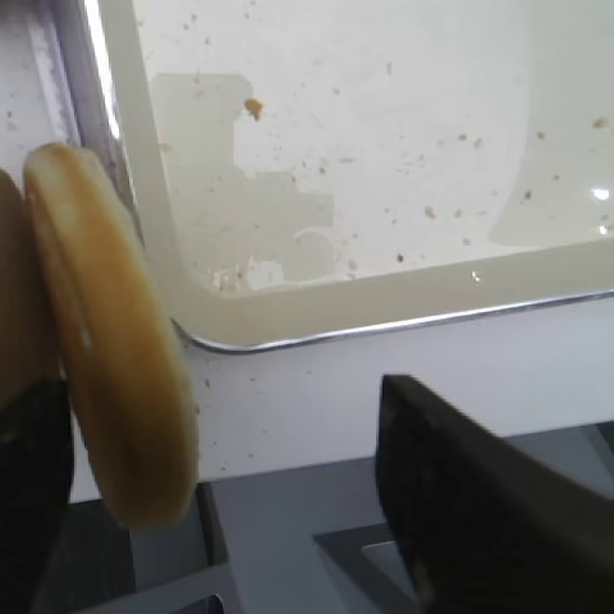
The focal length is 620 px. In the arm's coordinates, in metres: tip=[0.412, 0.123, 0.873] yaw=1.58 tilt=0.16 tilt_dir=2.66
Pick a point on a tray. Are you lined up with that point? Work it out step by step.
Tray: pixel (348, 328)
Where the gripper would land: (202, 305)
Gap right in the picture ≈ 0.044 m
Gap up in the picture ≈ -0.004 m
Picture right, in the arm's axes = (cos(yaw), sin(yaw)) = (cos(1.58), sin(1.58)) = (-0.009, 1.000)
Picture up, in the arm's axes = (-sin(yaw), cos(yaw)) = (-1.000, -0.009)
Move = gap right × picture right + gap up × picture up = 0.044 × (-0.009, 1.000) + (-0.004) × (-1.000, -0.009) = (0.004, 0.044) m
New position = tip + move = (0.412, 0.123) + (0.004, 0.044) = (0.416, 0.167) m
Length of the move = √(0.004² + 0.044²) = 0.044 m
Lined up (within 0.02 m)? 0.044 ≥ 0.02, so no
